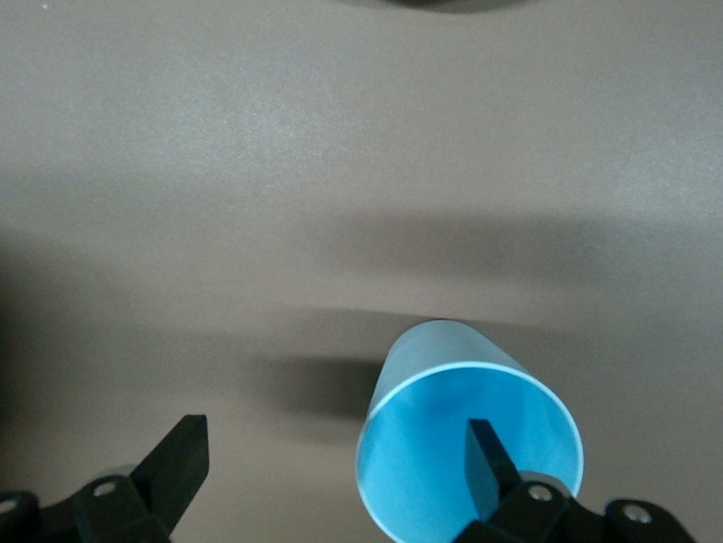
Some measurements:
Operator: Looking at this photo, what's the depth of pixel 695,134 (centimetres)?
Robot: Maybe 20.0 cm.
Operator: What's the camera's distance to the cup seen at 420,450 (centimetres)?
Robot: I'd say 20.3 cm.
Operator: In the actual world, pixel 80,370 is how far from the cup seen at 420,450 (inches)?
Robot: Roughly 7.4 in.
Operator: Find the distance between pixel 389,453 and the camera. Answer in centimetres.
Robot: It's roughly 19.0 cm from the lens.
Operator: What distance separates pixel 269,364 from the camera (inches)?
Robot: The camera is 9.2 in from pixel 269,364.
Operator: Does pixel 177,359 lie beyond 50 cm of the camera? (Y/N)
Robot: N
